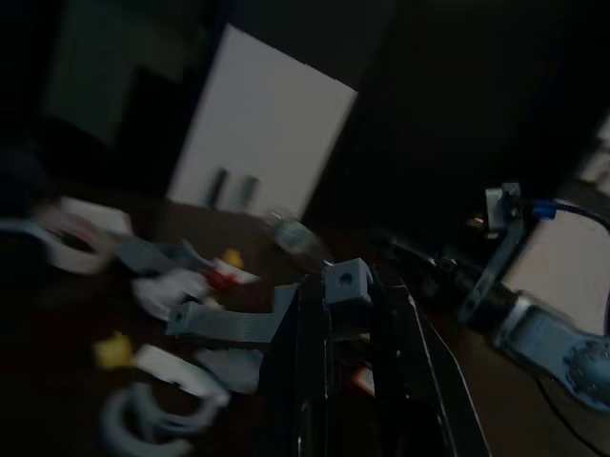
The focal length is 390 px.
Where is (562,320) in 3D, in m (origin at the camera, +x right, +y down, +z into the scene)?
(0.201, 0.075, 0.307)

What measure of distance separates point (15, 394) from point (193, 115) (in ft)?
2.462

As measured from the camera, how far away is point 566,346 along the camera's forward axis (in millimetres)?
301

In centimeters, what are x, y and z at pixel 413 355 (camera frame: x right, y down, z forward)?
(2.0, 2.5, 7.3)

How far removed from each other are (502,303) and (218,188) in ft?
2.543

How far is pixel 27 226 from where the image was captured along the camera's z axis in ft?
1.382

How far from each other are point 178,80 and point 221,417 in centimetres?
84.5

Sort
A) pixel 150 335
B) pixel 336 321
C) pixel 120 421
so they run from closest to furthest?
1. pixel 336 321
2. pixel 120 421
3. pixel 150 335

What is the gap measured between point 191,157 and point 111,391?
71.1 centimetres

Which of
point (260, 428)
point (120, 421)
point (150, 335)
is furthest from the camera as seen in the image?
point (150, 335)

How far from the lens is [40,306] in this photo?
35.7 cm

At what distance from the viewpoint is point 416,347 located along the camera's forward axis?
2.97 inches

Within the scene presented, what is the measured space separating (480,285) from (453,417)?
0.301m

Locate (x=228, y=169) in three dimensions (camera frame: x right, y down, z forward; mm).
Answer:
(-206, -142, 977)

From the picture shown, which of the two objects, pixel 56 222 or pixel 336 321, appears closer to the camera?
pixel 336 321

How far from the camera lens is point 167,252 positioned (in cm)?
52.4

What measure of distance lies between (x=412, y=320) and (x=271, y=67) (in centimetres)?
93.6

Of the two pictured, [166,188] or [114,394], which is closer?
[114,394]

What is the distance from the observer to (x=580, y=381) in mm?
293

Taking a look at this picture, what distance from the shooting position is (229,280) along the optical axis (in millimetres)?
538

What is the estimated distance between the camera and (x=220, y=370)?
373 millimetres

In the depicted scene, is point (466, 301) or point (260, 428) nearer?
point (260, 428)

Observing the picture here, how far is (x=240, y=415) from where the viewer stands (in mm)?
346
